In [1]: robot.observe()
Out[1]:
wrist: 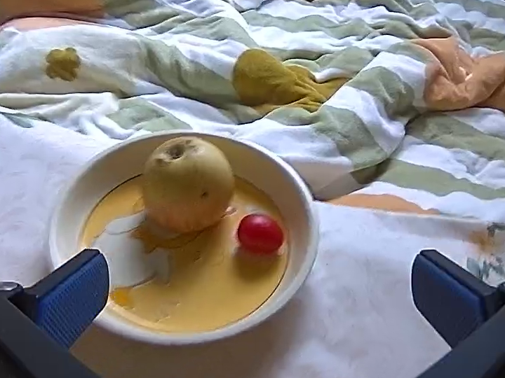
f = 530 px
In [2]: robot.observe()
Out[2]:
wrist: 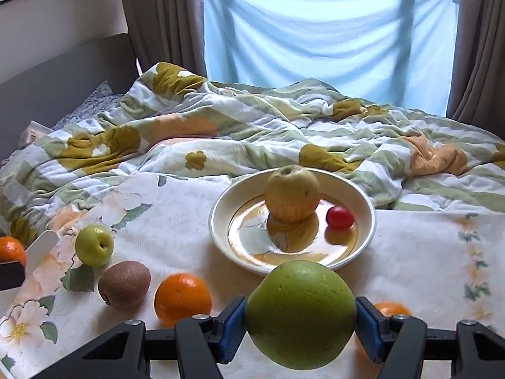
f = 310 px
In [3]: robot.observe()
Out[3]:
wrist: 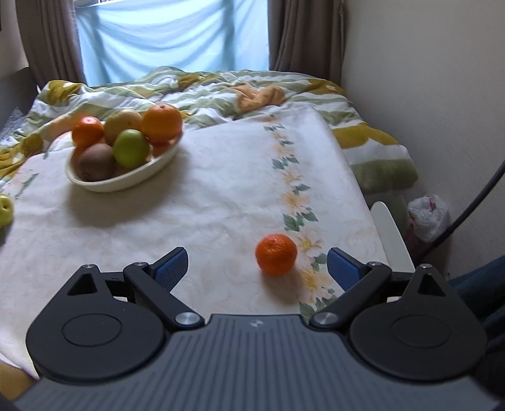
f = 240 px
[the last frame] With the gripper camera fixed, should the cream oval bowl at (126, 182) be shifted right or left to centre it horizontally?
right
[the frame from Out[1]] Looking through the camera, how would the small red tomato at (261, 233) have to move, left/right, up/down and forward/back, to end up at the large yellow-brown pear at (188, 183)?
left by 2.0 in, up by 1.5 in, back by 0.3 in
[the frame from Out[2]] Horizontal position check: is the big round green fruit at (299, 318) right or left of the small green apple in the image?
right
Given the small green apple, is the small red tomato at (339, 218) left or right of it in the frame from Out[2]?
right
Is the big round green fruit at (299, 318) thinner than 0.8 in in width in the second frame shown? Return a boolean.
false
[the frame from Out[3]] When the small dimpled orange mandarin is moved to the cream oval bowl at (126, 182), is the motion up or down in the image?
up
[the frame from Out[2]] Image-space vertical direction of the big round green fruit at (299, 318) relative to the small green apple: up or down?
down
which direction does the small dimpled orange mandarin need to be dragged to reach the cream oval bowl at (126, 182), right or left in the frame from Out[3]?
left
